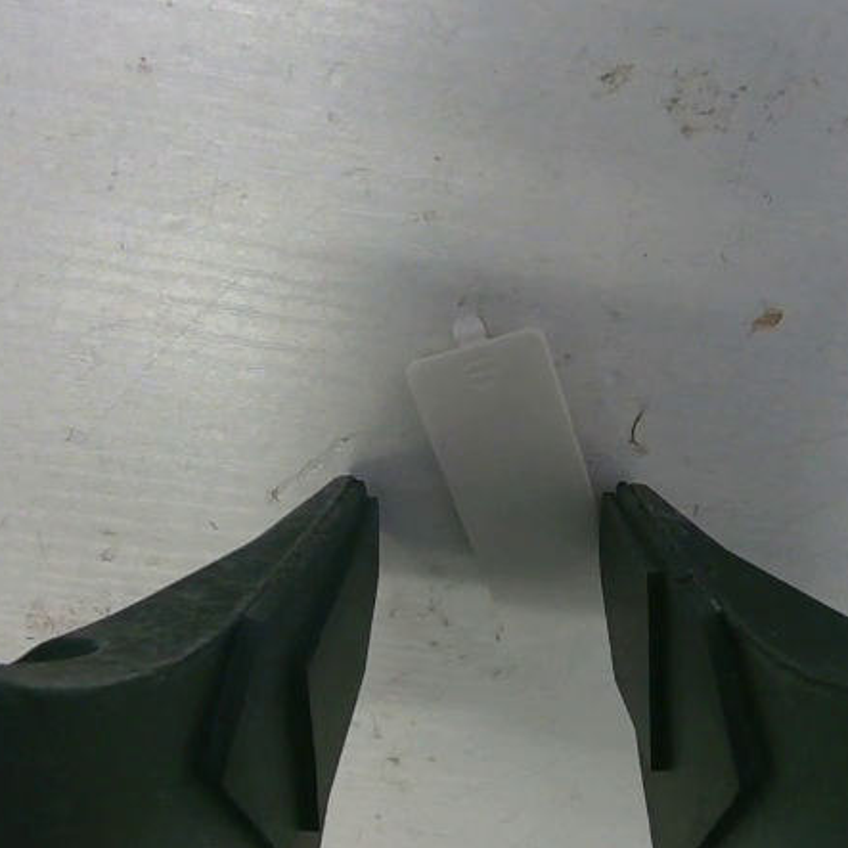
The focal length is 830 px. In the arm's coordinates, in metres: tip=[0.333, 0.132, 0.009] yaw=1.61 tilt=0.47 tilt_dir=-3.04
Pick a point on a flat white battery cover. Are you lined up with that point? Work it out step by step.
Flat white battery cover: pixel (504, 446)
Where the gripper would land: (486, 494)
Error right in the picture ≈ 0.003 m
Error up in the picture ≈ 0.010 m
Picture right, in the arm's axes = (cos(yaw), sin(yaw)) = (cos(1.61), sin(1.61)) = (-0.039, 0.999)
Picture up, in the arm's axes = (-sin(yaw), cos(yaw)) = (-0.999, -0.039)
Move = error right × picture right + error up × picture up = 0.003 × (-0.039, 0.999) + 0.010 × (-0.999, -0.039) = (-0.010, 0.003) m
Goal = tip + move = (0.333, 0.132) + (-0.010, 0.003) = (0.323, 0.135) m
Distance to move = √((-0.010)² + 0.003²) = 0.010 m
Lined up (within 0.02 m)? 0.010 < 0.02, so yes
